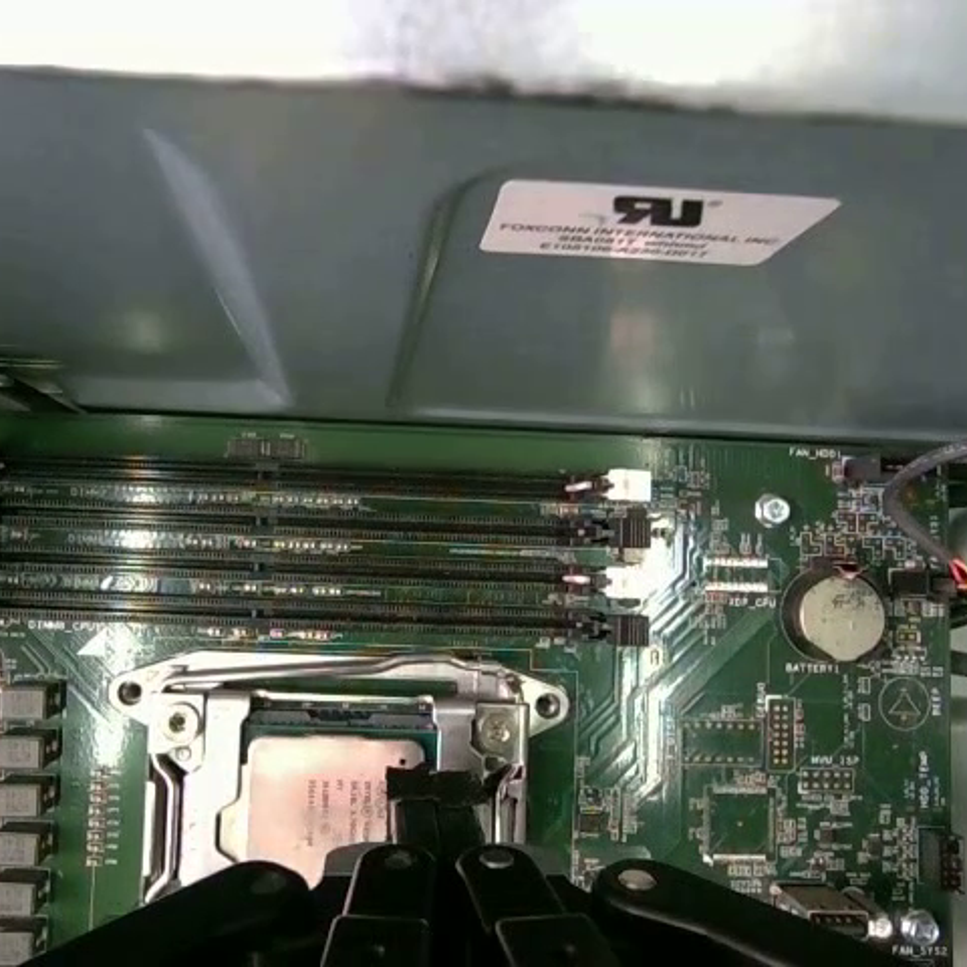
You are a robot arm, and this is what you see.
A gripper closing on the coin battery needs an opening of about 2.3 cm.
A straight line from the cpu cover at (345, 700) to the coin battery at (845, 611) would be 11.5 cm long.
